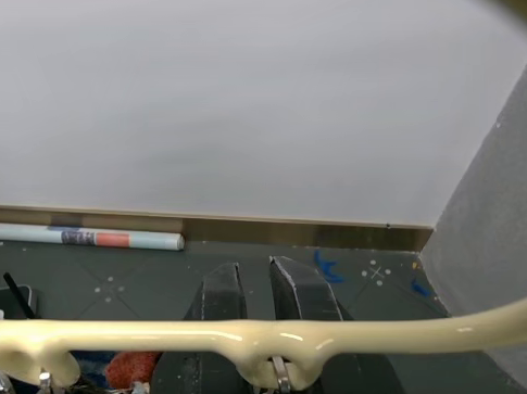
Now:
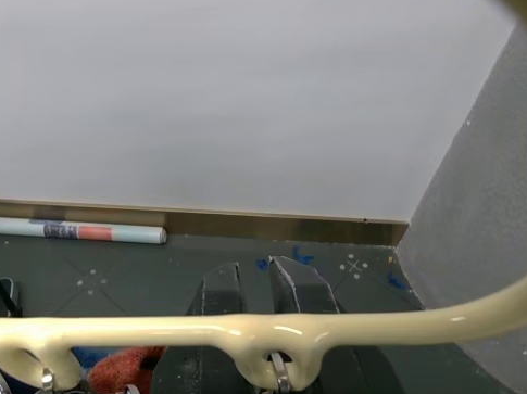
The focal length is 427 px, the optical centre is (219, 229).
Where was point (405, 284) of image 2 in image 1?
[430, 291]
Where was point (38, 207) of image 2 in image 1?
[55, 214]
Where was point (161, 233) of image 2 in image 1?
[179, 240]
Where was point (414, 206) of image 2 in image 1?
[440, 211]
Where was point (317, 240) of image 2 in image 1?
[338, 246]
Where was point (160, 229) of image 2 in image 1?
[177, 236]
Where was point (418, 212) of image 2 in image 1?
[444, 217]
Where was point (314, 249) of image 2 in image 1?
[335, 255]
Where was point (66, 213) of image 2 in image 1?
[83, 219]
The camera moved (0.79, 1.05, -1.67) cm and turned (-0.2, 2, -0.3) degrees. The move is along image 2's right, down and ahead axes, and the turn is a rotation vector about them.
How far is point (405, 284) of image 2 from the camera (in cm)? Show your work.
In image 1: (430, 291)
Lens distortion: small
Corrected for the turn = (430, 291) rotated by (0.2, -2, 0.3) degrees = (411, 290)
Shift in x = 411 - 405 = 6 px, too small to triangulate
Estimated depth: about 100.9 cm
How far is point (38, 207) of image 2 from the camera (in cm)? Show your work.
In image 1: (55, 214)
Lens distortion: small
Corrected for the turn = (55, 214) rotated by (0.2, -2, 0.3) degrees = (38, 211)
Shift in y = 211 - 207 = 4 px, too small to triangulate
Estimated depth: about 102.8 cm
